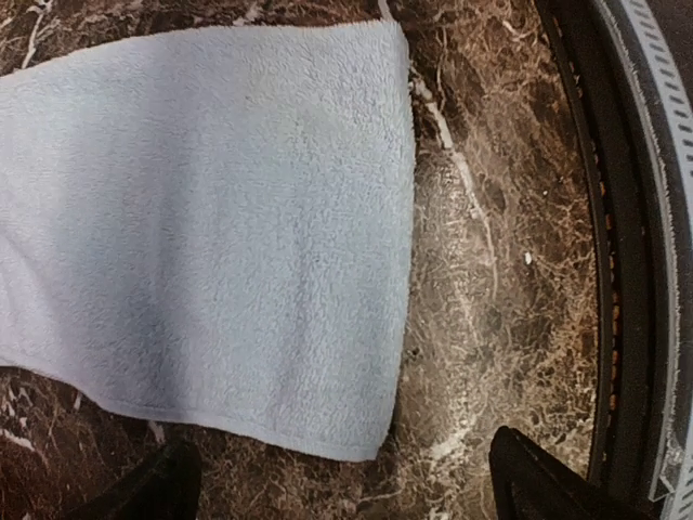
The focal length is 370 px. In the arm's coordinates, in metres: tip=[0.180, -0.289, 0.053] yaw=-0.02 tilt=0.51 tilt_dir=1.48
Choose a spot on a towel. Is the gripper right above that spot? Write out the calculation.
Towel: at (206, 183)
Going straight down, the gripper lands at: (341, 417)
Error right in the image ≈ -0.051 m
Error up in the image ≈ 0.088 m
Image right, in the arm's axes = (cos(yaw), sin(yaw)) = (cos(-0.02), sin(-0.02)) = (1.000, -0.020)
Image up, in the arm's axes = (-sin(yaw), cos(yaw)) = (0.020, 1.000)
Move = error right × image right + error up × image up = -0.051 × (1.000, -0.020) + 0.088 × (0.020, 1.000) = (-0.049, 0.089) m
Goal = tip + move = (0.180, -0.289) + (-0.049, 0.089) = (0.131, -0.200) m
Length of the move = √((-0.049)² + 0.089²) = 0.102 m
Lined up (within 0.02 m)? 0.102 ≥ 0.02, so no
